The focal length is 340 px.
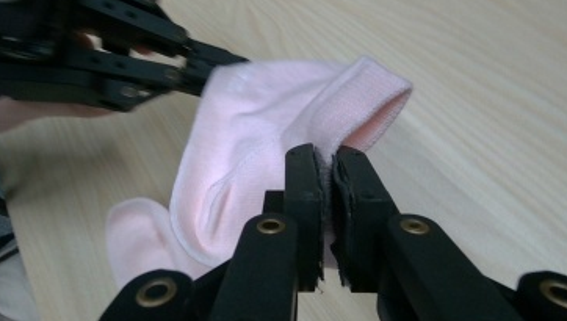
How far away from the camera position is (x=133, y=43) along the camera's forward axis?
183 millimetres

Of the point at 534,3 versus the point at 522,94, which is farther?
the point at 534,3

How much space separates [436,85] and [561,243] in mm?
126

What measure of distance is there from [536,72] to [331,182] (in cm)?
22.8

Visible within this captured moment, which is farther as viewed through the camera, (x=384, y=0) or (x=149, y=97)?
(x=384, y=0)

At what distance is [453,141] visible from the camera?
0.227 metres

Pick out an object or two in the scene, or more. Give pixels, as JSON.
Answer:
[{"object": "sock", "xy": [249, 138]}]

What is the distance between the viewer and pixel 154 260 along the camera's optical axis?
0.230 meters

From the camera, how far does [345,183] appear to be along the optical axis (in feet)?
0.287

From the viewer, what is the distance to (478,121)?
229 millimetres

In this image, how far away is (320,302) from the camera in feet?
0.664

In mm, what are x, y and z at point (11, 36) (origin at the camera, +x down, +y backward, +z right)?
(-50, -138, -110)

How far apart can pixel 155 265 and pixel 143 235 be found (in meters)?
0.024

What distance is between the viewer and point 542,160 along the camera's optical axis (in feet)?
0.695

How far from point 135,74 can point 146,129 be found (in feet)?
0.397

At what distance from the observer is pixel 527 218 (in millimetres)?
201

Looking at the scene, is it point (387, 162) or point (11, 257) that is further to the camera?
point (11, 257)

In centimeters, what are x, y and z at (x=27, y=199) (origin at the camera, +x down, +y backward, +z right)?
(3.1, -26.9, -20.0)
